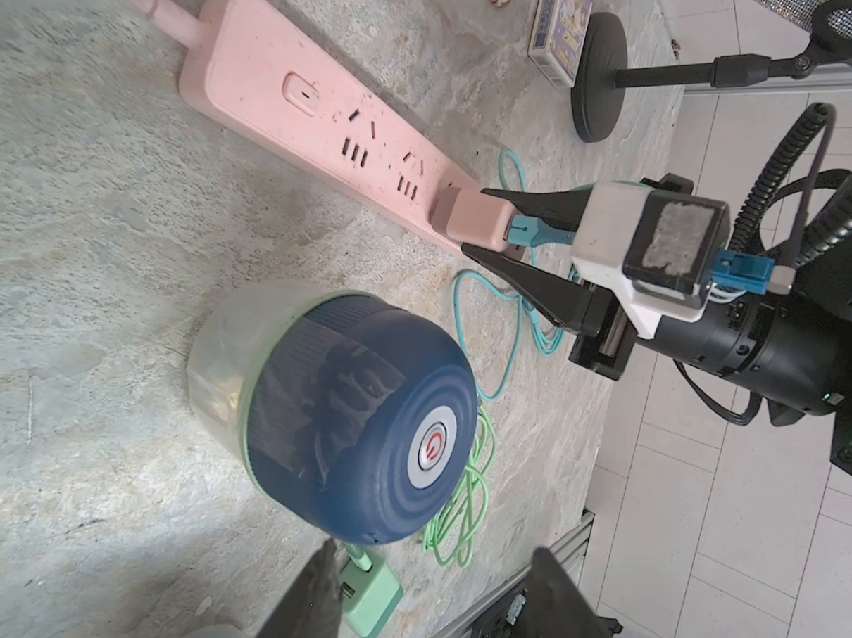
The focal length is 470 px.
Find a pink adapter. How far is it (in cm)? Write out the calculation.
Pixel: (466, 216)
Edge pixels: (433, 208), (508, 224)
Apparent span = √((508 − 433)² + (224 − 208)²) = 77 px
Actual span ≈ 4.6 cm
Depth = focal length × actual span / apparent span = 470 × 4.6 / 77 = 28.1 cm
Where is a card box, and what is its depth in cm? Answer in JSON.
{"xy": [563, 10], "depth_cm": 37.6}
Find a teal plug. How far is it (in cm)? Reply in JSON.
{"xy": [532, 233], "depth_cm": 27.5}
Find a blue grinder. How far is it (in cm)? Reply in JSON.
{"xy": [358, 417], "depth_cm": 14.8}
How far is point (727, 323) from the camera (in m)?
0.262
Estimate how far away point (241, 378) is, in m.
0.173
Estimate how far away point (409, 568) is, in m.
0.393
